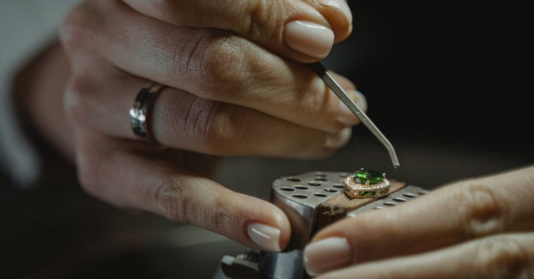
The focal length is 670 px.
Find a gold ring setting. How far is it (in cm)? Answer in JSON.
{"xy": [366, 185], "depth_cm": 19.7}
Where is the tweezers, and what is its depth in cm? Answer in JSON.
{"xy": [355, 110], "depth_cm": 20.8}
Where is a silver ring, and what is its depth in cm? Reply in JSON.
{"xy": [143, 111], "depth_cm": 22.0}
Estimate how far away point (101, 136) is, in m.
0.246
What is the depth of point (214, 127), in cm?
21.1
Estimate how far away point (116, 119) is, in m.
0.231
